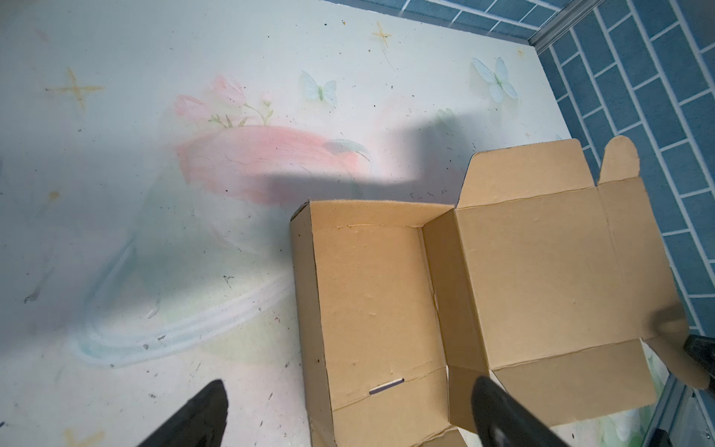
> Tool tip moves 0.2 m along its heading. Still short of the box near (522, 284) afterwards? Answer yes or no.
no
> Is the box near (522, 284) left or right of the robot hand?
Pretty sure it's right.
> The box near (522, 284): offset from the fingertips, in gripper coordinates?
It's 0.170 m to the right, 0.052 m down and 0.134 m forward in the gripper's frame.
